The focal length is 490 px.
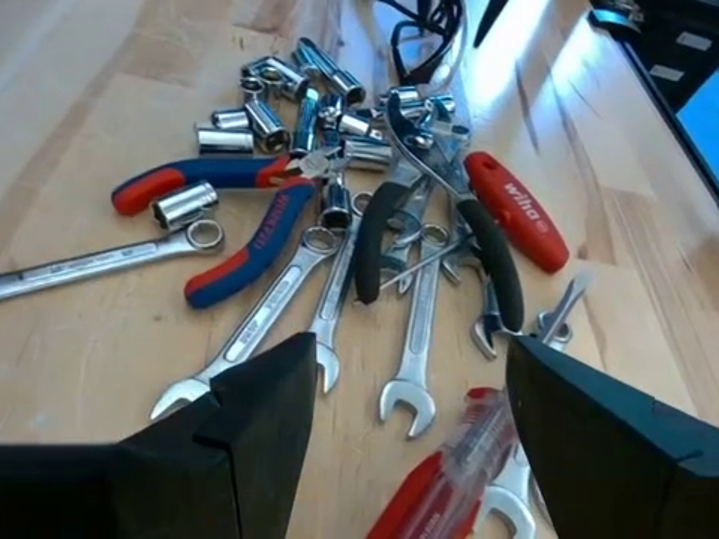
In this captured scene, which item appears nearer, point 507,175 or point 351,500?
point 351,500

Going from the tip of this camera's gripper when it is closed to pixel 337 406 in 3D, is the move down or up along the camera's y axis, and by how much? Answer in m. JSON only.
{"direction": "down", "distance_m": 0.032}

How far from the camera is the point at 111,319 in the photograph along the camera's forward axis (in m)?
0.18

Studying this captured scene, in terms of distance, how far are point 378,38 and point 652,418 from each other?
1.211 ft

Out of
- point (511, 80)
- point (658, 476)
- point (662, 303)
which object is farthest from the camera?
point (511, 80)

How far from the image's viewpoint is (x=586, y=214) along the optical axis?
301 mm

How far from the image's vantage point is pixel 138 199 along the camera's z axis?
0.21m

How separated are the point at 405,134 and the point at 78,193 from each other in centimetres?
16.7

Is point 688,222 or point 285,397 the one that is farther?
point 688,222

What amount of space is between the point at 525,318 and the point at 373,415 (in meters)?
0.10

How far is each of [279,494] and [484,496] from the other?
112 mm

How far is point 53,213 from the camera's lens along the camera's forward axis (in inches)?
7.98

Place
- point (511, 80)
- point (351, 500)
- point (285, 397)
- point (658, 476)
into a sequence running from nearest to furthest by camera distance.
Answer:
point (658, 476) → point (285, 397) → point (351, 500) → point (511, 80)

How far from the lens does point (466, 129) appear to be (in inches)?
11.74

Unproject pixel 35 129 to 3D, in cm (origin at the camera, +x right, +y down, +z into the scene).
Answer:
(-15.6, -6.7, 22.9)

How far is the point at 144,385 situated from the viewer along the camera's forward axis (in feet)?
0.55

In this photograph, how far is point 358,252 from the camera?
0.715ft

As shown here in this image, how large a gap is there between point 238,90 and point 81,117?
0.290ft

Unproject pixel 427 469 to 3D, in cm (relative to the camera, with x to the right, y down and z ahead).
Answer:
(2.2, 6.6, 15.8)

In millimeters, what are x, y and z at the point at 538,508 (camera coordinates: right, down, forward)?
(66, 88, 177)

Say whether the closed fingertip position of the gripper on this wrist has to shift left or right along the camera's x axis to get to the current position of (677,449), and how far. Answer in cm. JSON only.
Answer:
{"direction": "right", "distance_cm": 3.0}

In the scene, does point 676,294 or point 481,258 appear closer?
point 481,258

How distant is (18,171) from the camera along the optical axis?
21.1cm

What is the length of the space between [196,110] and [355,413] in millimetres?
189

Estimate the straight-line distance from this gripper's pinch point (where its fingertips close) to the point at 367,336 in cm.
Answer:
9.6

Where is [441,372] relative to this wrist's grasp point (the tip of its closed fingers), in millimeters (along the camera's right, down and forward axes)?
(25, 23, 93)

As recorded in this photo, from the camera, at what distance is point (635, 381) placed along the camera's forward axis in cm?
22.8
